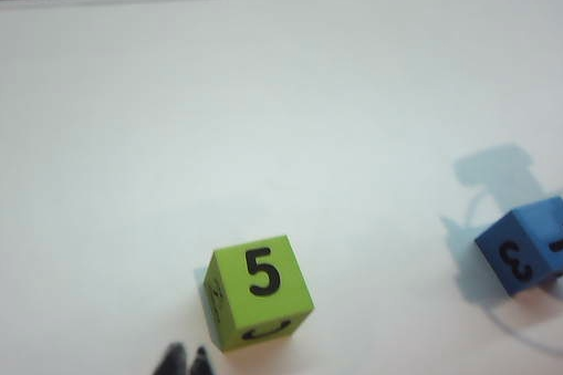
the blue cube seen at 532,246 side relative to gripper (left/right) ... Right.
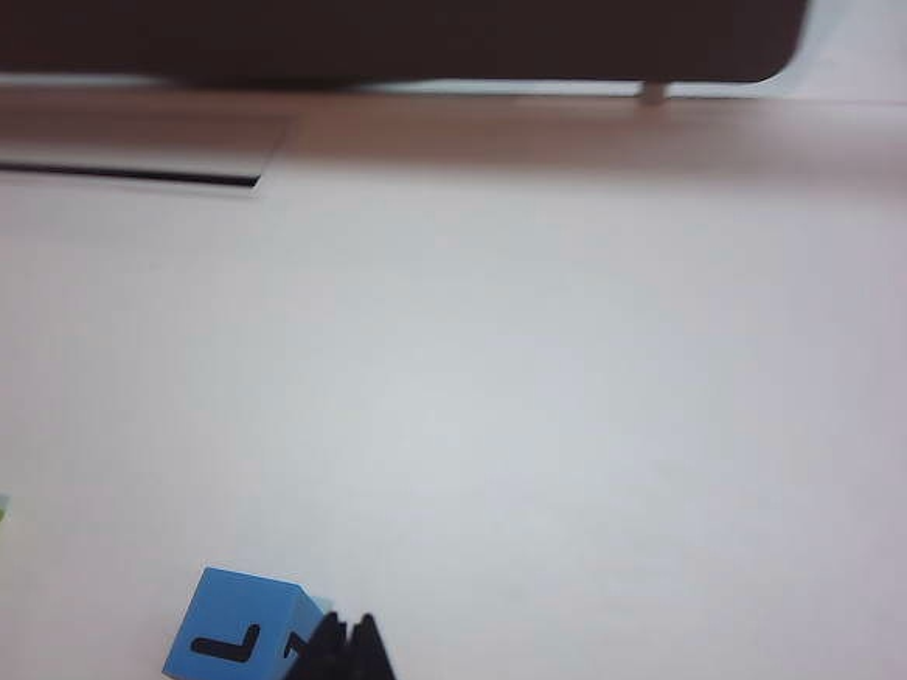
the blue cube seen at 246,627 side relative to gripper (left/right) ... Left.
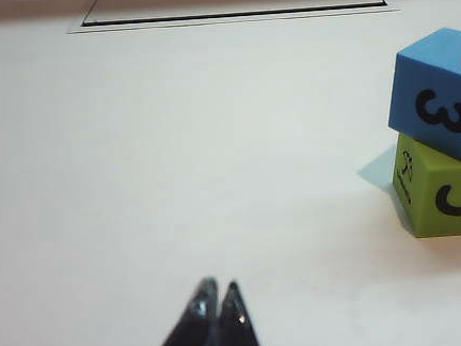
the blue cube seen at 455,88 side relative to gripper (left/right) ... Right.
